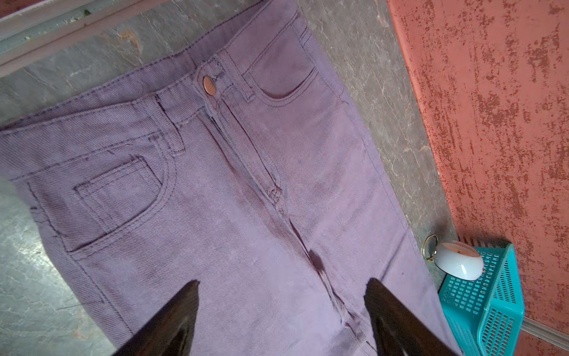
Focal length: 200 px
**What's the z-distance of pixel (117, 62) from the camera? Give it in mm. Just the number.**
182

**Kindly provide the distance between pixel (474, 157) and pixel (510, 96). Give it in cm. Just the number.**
14.7

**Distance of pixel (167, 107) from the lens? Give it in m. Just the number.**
0.202

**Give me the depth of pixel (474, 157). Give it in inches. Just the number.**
18.1

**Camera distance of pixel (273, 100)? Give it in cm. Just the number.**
26.1

